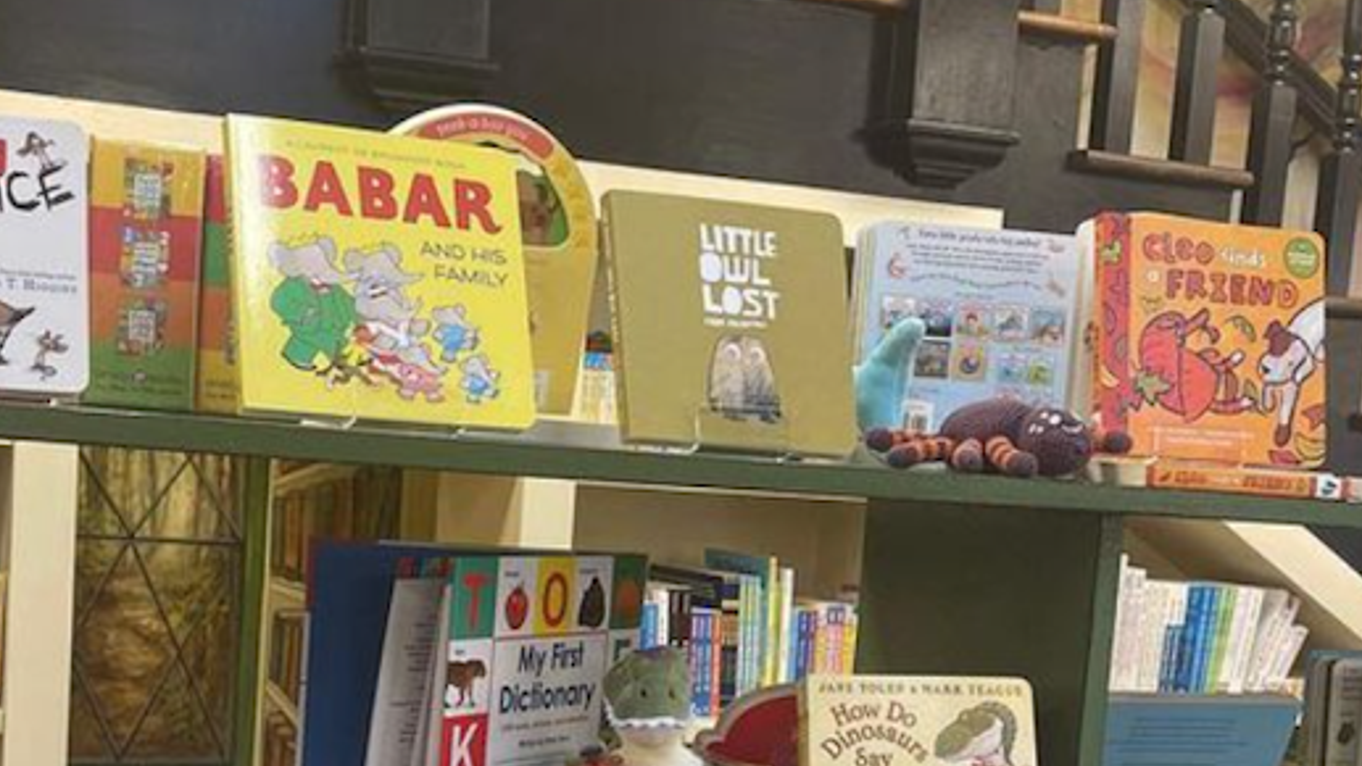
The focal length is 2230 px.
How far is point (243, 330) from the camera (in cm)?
115.0
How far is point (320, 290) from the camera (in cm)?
117.7
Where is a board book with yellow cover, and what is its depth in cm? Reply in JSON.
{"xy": [375, 277], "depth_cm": 119.2}
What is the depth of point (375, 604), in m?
1.32
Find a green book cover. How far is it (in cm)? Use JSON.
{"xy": [731, 325], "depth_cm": 125.9}
